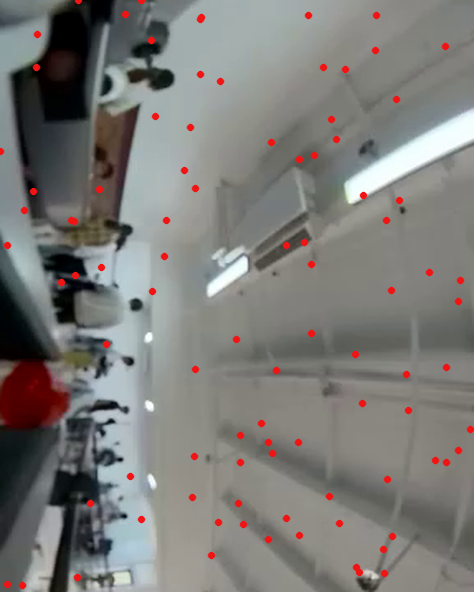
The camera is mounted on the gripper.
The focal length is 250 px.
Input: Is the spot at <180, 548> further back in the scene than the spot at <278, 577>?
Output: Yes
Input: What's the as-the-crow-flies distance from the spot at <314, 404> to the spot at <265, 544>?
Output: That's roughly 2.62 metres.
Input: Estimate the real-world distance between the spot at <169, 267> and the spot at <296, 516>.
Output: It's about 5.47 metres.
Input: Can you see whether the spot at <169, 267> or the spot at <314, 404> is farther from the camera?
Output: The spot at <169, 267>, by depth.
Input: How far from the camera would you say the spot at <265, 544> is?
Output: Maybe 2.82 metres.
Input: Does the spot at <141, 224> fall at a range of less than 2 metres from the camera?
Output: No
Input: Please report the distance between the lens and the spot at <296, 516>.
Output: The spot at <296, 516> sits about 2.83 metres away.
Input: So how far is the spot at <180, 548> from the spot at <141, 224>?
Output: Roughly 7.27 metres in a straight line.
